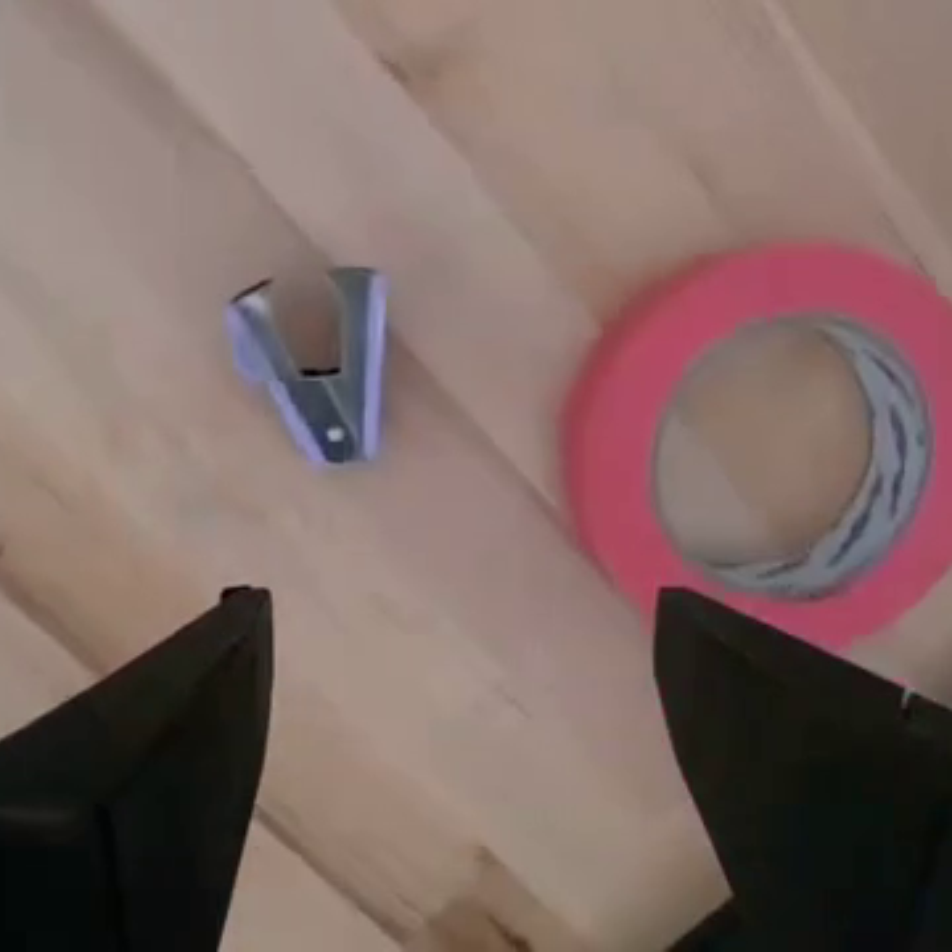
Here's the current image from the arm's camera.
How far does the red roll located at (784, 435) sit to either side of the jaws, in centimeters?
Approximately 10.9 cm right.
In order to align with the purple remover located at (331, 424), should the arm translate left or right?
The purple remover located at (331, 424)? left.
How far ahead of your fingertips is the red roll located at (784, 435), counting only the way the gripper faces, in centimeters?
About 15.5 cm.
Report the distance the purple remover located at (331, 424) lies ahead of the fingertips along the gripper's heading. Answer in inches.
About 5.2 in along the axis.
